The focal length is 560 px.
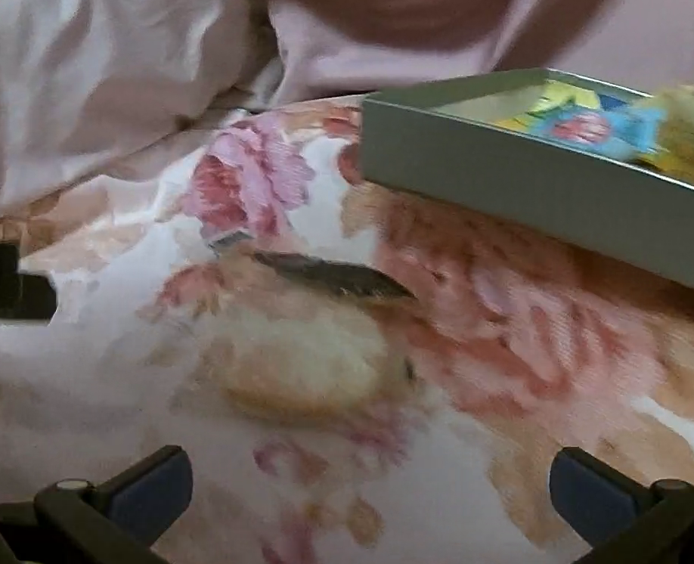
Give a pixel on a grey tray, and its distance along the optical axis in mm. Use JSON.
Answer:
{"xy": [592, 204], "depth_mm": 182}

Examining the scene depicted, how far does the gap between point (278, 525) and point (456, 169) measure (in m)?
0.14

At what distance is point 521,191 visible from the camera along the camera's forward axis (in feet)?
0.65

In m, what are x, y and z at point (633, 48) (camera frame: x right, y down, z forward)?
(0.268, -0.227, 0.450)

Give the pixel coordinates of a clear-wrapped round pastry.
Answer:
[305, 359]

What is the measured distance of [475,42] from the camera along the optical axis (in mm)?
452

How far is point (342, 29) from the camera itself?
0.43 metres

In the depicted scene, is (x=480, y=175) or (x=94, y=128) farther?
(x=94, y=128)

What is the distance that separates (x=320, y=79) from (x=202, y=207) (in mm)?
169

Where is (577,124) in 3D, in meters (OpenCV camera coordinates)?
(0.103, -0.072, 0.230)

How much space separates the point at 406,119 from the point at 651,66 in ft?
1.22

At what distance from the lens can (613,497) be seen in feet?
0.30

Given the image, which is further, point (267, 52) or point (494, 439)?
point (267, 52)

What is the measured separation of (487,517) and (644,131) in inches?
6.95

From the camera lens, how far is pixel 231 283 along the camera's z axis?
0.28 meters

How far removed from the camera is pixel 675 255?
0.555 feet

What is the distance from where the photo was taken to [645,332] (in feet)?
0.68

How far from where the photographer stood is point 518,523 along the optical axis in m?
0.17

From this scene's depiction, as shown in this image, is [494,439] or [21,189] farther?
[21,189]
